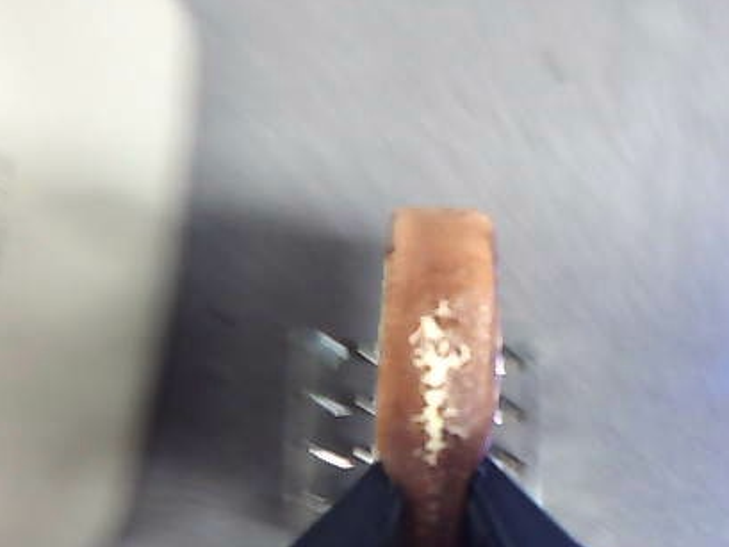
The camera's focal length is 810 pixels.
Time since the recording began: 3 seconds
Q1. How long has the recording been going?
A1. 3 seconds

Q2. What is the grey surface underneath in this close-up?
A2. The grey surface is under the shiny orange-brown object and the small metallic spikes.

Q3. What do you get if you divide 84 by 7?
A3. 12

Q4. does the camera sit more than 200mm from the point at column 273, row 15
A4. Yes

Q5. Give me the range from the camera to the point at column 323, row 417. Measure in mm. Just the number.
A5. 320

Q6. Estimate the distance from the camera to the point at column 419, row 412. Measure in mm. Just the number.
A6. 113

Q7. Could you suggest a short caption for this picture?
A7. Close-up from a robot gripper

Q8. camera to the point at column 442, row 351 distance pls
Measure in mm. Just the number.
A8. 114

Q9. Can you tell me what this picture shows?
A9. A blurry close-up shows a shiny orange-brown piece between dark gripper tips, with small metallic spikes behind it on a grey surface and a pale object on the left.

